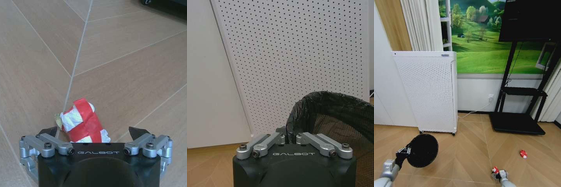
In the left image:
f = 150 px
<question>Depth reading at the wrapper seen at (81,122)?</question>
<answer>7.5 inches</answer>
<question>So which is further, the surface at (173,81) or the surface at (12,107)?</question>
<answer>the surface at (173,81)</answer>
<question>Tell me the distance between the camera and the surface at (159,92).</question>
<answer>13.4 inches</answer>
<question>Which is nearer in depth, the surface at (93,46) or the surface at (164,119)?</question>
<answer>the surface at (164,119)</answer>
